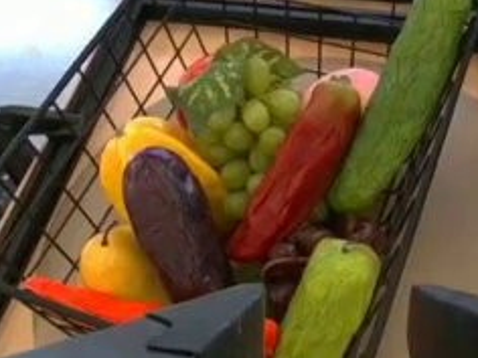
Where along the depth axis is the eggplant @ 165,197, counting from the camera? About 35.2 centimeters
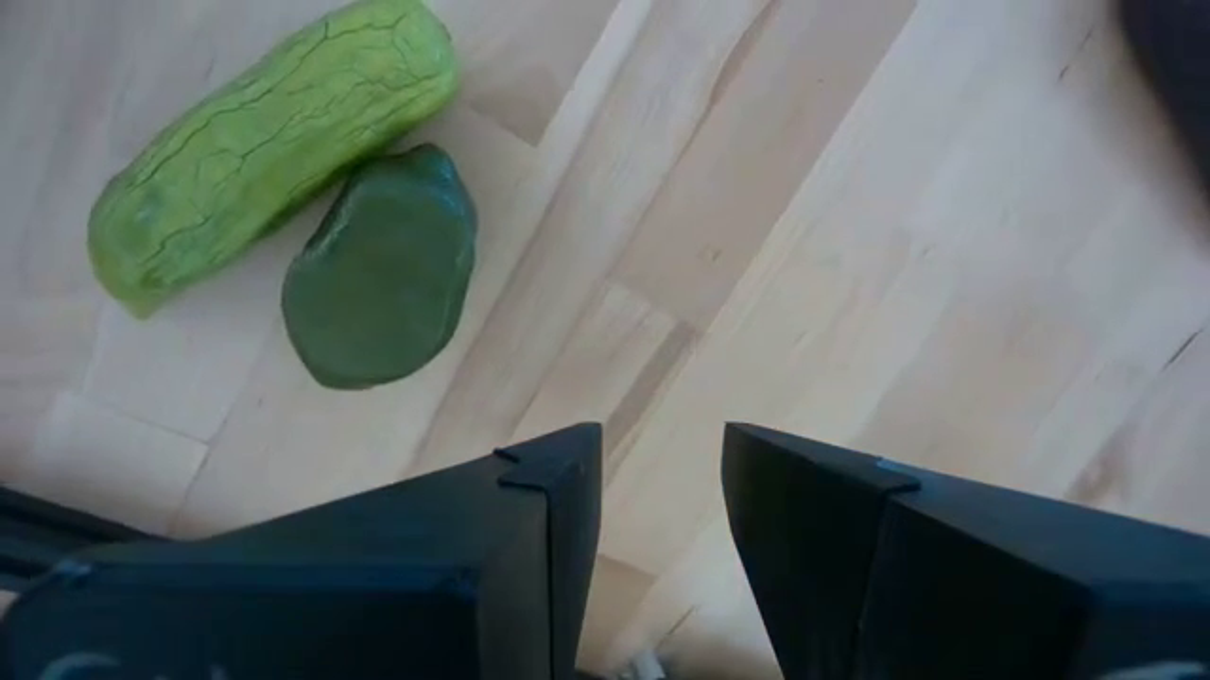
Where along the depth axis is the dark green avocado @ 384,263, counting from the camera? About 17.2 centimeters
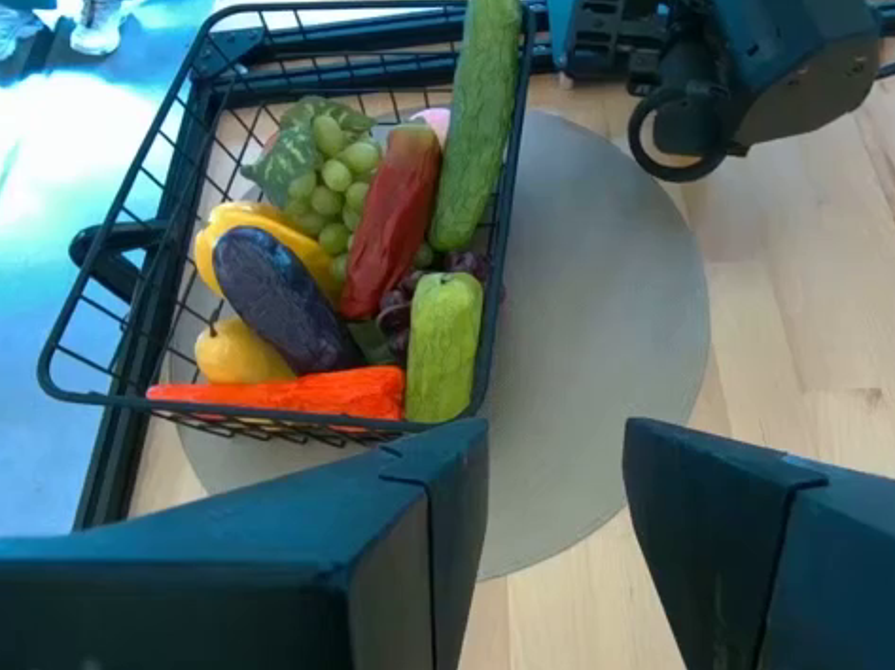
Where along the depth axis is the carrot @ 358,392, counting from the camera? About 32.5 centimeters
